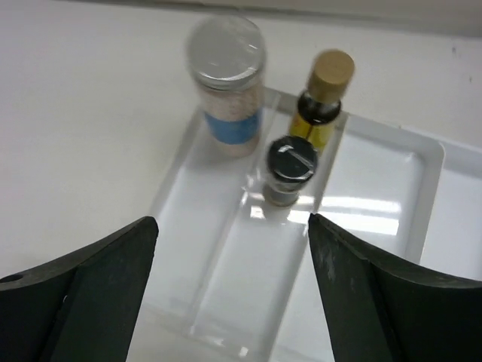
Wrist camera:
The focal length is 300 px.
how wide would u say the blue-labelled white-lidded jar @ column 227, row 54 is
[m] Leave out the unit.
0.048

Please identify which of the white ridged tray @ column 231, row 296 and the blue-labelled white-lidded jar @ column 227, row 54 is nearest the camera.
blue-labelled white-lidded jar

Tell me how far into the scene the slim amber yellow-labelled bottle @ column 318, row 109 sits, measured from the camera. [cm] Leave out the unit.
23.5

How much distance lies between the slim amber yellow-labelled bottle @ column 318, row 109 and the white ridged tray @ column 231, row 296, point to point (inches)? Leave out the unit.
7.9

